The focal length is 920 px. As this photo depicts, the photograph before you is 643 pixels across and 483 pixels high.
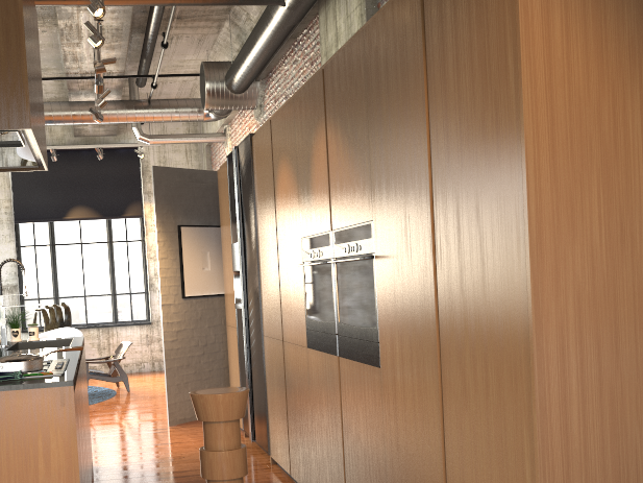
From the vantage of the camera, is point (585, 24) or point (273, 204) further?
point (273, 204)

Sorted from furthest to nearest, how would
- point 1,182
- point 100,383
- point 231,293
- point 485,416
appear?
point 1,182 → point 100,383 → point 231,293 → point 485,416

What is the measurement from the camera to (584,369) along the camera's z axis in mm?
3288

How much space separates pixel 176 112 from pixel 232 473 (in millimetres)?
9021

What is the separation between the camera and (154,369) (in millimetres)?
18086

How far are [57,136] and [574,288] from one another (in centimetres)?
1592

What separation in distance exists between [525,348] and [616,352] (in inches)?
12.6

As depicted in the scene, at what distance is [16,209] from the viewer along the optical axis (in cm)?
1759

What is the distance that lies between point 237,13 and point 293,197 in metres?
6.20

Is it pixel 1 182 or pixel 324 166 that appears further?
pixel 1 182

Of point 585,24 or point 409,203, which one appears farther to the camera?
point 409,203

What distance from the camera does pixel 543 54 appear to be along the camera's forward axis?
3304 millimetres

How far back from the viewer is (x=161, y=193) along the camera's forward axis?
436 inches

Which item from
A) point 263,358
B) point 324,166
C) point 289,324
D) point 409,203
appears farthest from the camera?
point 263,358

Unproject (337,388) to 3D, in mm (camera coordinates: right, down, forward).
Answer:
(101, 943, 5893)

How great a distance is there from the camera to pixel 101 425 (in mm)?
11252

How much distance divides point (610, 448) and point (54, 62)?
12.8 meters

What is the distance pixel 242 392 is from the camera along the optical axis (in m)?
6.08

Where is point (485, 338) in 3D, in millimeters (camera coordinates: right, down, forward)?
(638, 380, 3638)

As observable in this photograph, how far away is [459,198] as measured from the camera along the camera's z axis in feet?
12.6

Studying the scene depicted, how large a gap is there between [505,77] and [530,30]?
0.60ft

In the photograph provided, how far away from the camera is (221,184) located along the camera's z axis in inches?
415

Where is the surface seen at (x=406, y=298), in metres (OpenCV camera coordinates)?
(0.41, 0.28, 4.52)
